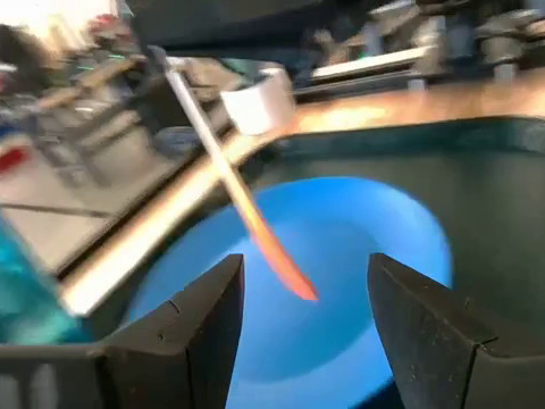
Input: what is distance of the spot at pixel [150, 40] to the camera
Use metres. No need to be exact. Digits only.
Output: 0.16
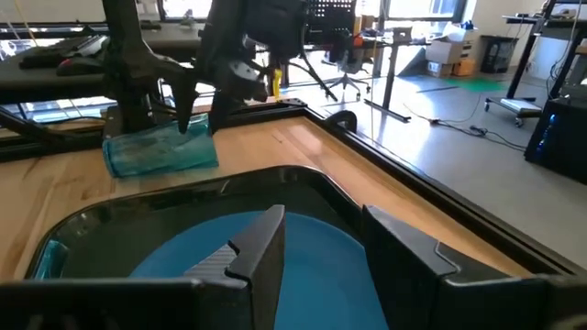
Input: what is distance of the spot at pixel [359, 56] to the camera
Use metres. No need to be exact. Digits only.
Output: 3.17
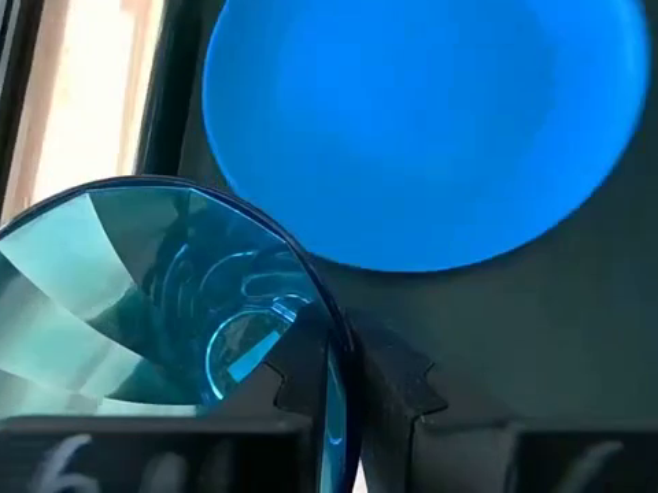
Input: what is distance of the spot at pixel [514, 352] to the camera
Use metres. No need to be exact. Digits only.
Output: 0.25
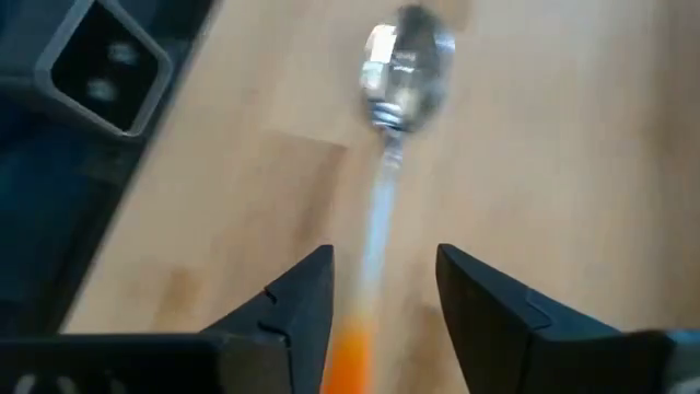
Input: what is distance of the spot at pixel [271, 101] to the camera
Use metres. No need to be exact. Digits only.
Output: 0.17
